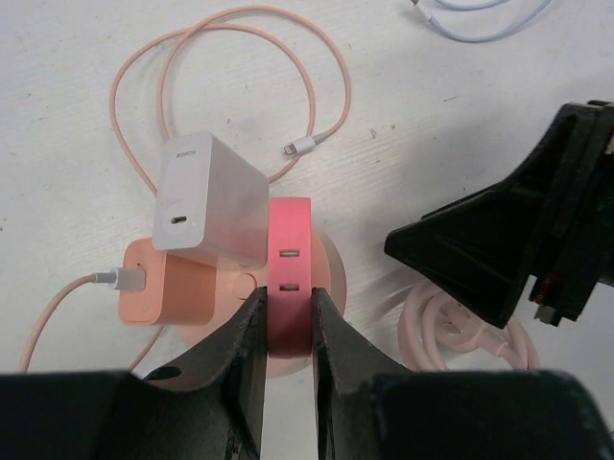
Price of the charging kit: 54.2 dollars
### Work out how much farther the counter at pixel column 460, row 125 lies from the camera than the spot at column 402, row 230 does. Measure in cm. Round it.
6 centimeters

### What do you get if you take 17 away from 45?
It's 28.

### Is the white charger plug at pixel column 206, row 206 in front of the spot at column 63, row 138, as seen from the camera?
yes

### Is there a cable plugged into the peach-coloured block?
Yes, a cable is plugged into its left side.

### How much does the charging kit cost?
The charging kit costs 54.2 dollars.

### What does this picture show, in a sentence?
It shows a black gripper holding a pinkish-red block among charger-like blocks and pink cables on a pale surface.

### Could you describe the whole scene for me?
A black gripper reaches in from the bottom of the view and closes around a pinkish-red block on a pale, scuffed surface. Beside it are a white adapter-like block, a peach block with a cable plugged in, and a round pale-pink item. Pink cables lie looped around the surface, and another black mechanical part comes in from the right.

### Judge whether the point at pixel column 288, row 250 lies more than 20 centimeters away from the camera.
no

